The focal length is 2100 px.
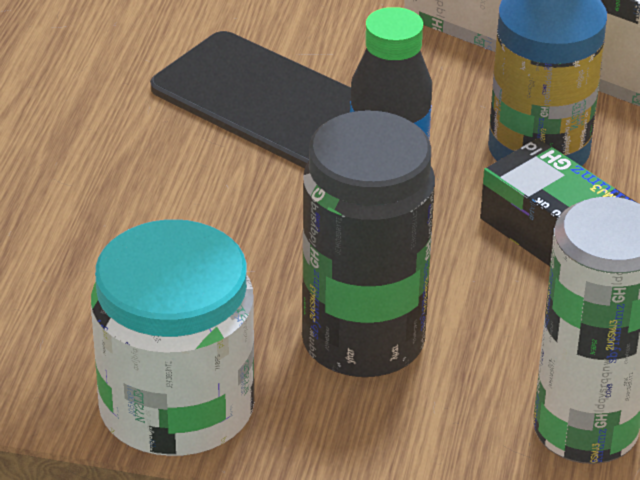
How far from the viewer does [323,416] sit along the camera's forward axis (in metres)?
1.063

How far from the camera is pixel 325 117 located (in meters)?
1.239

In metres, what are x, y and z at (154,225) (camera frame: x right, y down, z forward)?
(-0.081, -0.007, 1.026)

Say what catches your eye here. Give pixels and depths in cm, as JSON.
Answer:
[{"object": "can", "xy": [592, 334], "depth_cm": 98.0}]

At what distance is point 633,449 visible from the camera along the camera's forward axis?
3.440 feet

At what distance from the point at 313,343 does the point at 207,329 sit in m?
0.104

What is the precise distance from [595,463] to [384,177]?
0.178 meters

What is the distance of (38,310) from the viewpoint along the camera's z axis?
112.1 centimetres

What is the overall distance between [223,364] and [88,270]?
0.167 meters

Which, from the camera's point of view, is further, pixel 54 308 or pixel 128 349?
pixel 54 308

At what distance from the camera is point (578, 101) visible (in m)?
1.182

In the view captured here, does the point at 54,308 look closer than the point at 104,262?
No

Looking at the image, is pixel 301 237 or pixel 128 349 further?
pixel 301 237

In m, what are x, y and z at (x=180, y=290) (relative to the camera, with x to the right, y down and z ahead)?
(-0.066, 0.024, 0.991)

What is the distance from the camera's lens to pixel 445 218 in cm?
118.3

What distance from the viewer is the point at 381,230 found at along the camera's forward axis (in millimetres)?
1013

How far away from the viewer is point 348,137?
3.360 feet

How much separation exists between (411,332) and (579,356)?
10.9 cm
